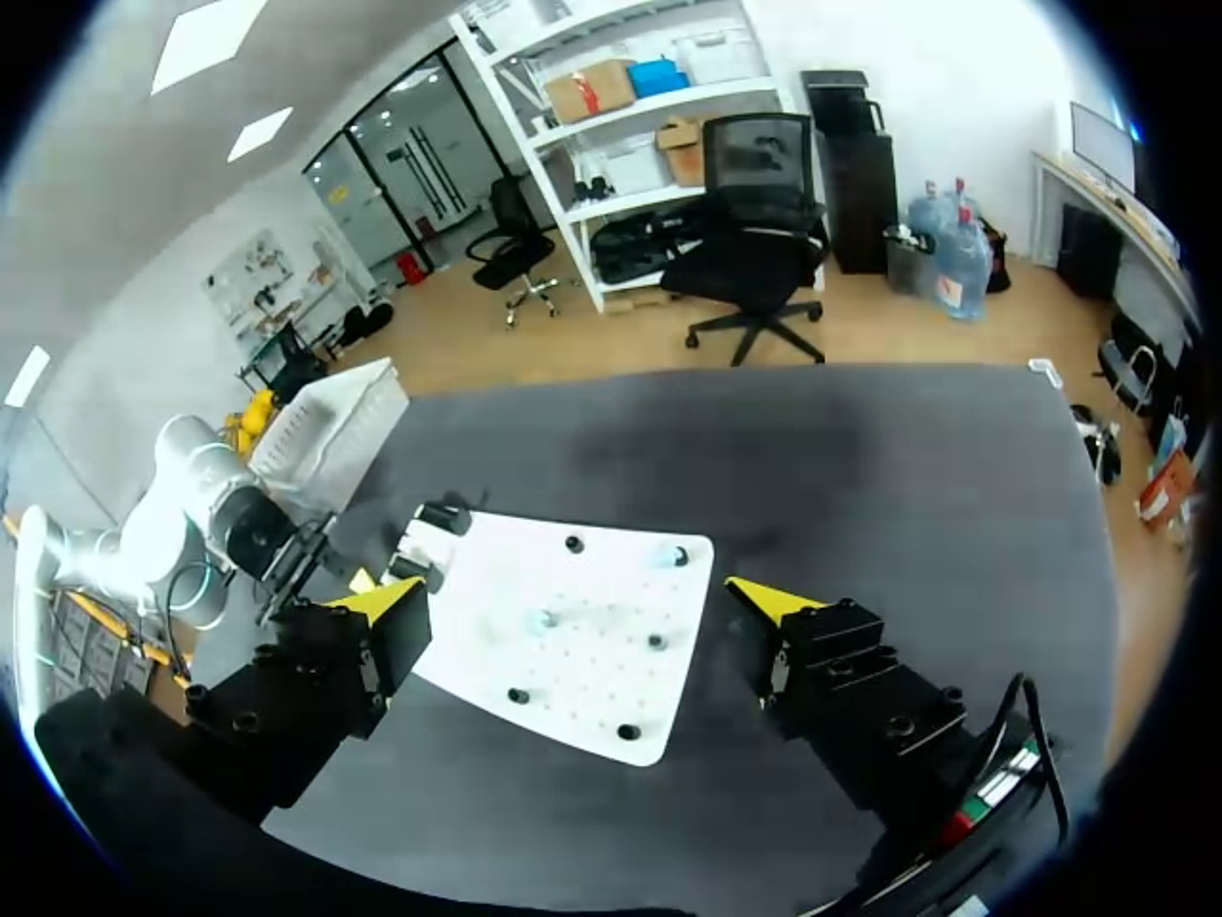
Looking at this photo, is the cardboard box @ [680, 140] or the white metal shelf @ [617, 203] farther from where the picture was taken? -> white metal shelf
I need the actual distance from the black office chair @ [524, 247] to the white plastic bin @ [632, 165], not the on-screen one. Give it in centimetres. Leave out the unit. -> 91.5
